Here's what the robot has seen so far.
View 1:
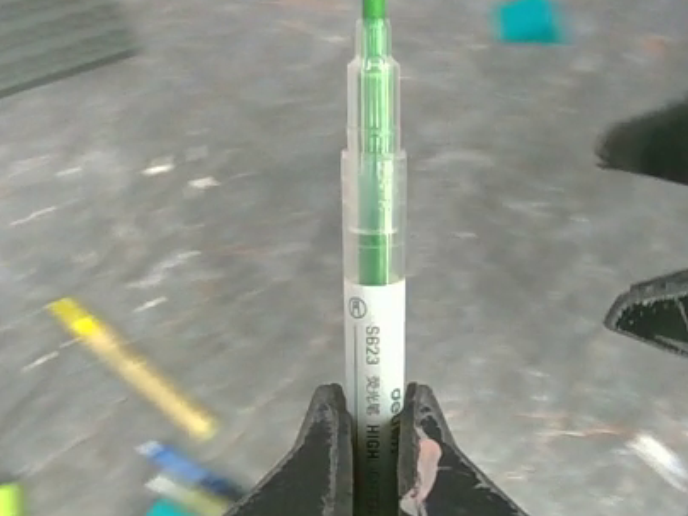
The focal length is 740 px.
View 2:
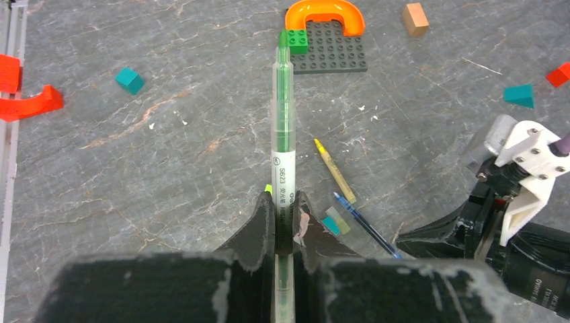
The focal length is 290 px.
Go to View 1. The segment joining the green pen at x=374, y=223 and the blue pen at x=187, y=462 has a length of 0.301 meters.
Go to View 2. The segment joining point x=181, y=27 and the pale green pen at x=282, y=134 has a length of 0.461 meters.
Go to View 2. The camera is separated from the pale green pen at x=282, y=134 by 0.114 meters.
